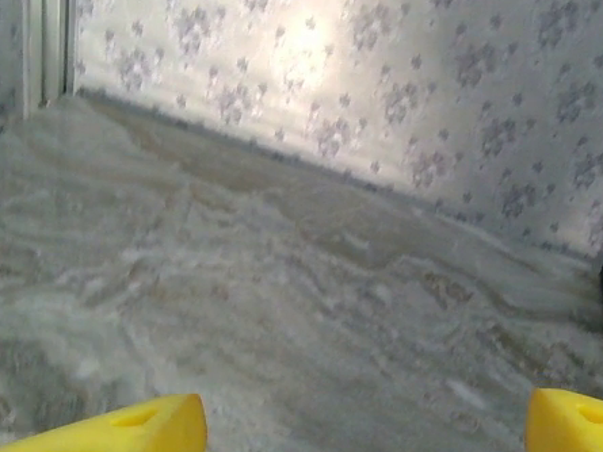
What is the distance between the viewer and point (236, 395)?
1.126 feet

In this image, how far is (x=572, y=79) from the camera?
20.73 inches

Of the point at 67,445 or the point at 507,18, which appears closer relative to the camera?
the point at 67,445

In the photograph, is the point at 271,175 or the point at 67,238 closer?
the point at 67,238

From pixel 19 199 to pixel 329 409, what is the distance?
292mm

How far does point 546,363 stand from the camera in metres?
0.44

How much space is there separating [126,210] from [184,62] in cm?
21.1

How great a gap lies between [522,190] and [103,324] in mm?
466

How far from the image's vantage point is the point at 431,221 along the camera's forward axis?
582 mm

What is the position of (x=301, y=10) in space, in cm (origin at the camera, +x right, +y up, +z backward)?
(0.1, 22.0, -54.2)

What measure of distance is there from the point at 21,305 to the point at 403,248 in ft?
1.07

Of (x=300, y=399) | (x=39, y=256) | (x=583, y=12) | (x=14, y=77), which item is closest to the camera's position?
(x=300, y=399)

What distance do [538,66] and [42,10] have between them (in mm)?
511

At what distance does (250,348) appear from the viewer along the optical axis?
0.38 meters

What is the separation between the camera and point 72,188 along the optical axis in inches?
18.39

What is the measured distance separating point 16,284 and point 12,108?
29.5 centimetres

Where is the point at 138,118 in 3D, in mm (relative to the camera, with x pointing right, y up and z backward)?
(-173, 116, -590)

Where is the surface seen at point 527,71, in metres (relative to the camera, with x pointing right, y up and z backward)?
(0.236, 0.162, -0.531)

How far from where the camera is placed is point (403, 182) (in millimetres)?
620

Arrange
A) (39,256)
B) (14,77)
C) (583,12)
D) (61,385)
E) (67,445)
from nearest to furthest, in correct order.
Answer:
(67,445)
(61,385)
(39,256)
(583,12)
(14,77)

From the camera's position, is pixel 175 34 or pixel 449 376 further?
pixel 175 34

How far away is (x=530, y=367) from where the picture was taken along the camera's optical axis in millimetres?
431

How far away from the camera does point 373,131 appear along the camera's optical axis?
0.59 metres
